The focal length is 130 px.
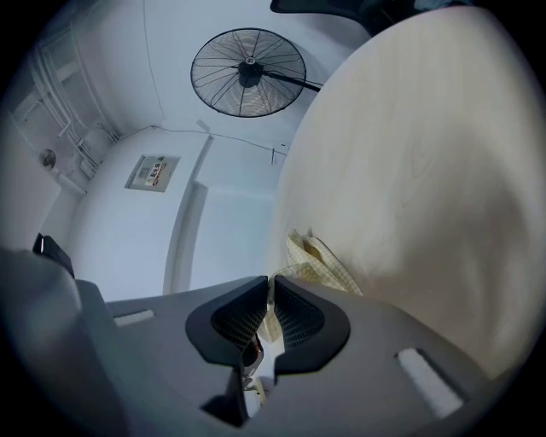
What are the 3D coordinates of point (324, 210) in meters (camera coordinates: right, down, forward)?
(0.095, -0.009, 0.231)

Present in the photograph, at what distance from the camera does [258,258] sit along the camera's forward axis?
1.101 m

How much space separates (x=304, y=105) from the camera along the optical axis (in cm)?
103.3

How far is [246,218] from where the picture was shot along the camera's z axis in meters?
1.205

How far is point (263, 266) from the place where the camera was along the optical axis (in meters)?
1.079

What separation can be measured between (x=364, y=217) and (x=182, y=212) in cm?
125.4

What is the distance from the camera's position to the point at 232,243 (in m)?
1.091

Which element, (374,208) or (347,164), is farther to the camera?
(347,164)

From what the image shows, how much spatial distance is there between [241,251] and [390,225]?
1.102 meters

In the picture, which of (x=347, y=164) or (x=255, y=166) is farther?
(x=255, y=166)

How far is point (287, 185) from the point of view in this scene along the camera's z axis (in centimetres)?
48.1

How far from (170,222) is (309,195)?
1087 millimetres

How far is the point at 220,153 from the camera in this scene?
126.8 cm

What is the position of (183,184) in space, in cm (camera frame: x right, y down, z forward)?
(-80.7, -27.5, 100.7)

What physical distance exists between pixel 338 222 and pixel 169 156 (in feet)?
5.371

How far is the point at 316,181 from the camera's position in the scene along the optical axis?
0.273 meters

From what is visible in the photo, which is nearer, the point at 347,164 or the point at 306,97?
the point at 347,164
